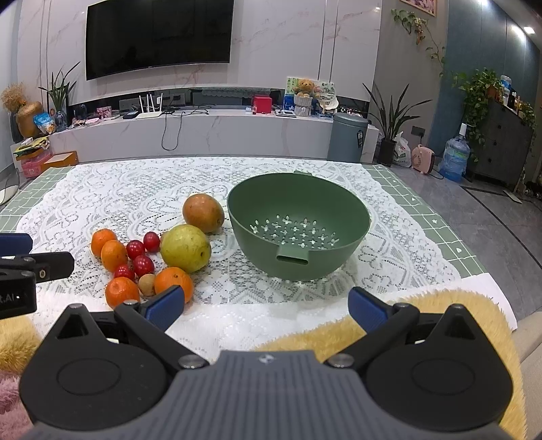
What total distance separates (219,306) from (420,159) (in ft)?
7.54

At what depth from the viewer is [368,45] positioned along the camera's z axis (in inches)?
62.28

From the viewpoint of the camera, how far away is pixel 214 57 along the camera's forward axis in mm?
1529

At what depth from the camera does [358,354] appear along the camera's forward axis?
0.06 meters

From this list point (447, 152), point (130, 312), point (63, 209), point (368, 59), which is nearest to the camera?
point (130, 312)

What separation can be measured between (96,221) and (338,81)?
204.0 centimetres

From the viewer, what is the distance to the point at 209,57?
152.1 cm

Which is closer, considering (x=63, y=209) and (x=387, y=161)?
(x=63, y=209)

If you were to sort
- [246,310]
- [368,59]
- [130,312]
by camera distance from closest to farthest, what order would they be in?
[130,312], [246,310], [368,59]

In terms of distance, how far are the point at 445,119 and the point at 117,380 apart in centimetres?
288.4

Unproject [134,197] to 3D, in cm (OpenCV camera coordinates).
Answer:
(-28.2, -6.7, 48.7)

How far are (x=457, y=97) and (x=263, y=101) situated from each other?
1990mm

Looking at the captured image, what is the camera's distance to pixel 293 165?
0.67m

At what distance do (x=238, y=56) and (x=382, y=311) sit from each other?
80.39 inches

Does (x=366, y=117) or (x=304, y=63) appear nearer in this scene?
(x=304, y=63)

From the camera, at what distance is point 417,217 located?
500 mm

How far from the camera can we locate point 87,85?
4.987ft

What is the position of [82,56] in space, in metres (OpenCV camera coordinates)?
(-1.577, -1.463, 1.332)

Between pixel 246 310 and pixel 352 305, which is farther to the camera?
pixel 246 310

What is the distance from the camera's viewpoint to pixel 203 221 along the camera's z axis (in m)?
0.37

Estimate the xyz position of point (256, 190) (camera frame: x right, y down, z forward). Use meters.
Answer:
(-0.017, -0.060, 0.405)

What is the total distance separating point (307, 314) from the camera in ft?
0.96

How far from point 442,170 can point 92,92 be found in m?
3.32
